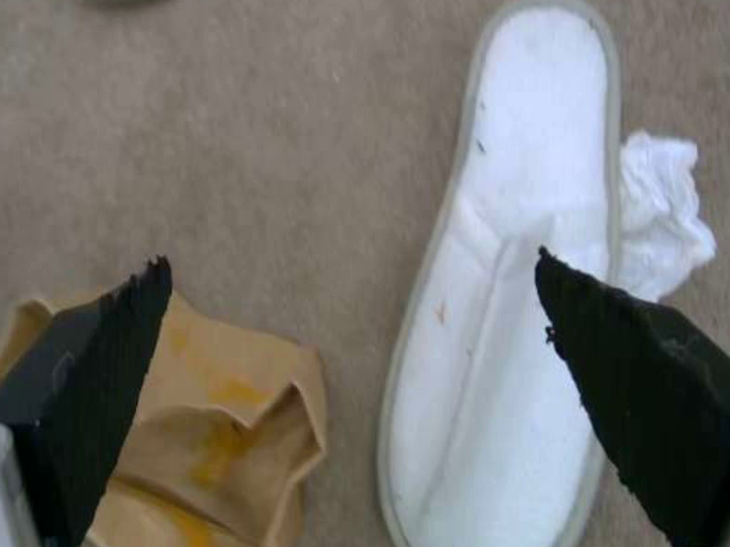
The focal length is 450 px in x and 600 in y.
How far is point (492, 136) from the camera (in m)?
0.26
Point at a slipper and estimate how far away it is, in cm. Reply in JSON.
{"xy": [504, 314], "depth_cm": 22.7}
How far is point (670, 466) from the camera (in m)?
0.08
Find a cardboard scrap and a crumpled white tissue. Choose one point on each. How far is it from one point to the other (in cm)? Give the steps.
Cardboard scrap: pixel (199, 444), depth ~ 25.7 cm
Crumpled white tissue: pixel (662, 213), depth ~ 24.4 cm
Difference across the image ~ 27.6 cm
Depth difference = 25.7 - 24.4 = 1.3 cm
Distance = sqrt(difference across the image**2 + depth difference**2) = sqrt(27.6**2 + 1.3**2) = 27.6 cm
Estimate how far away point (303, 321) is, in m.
0.28
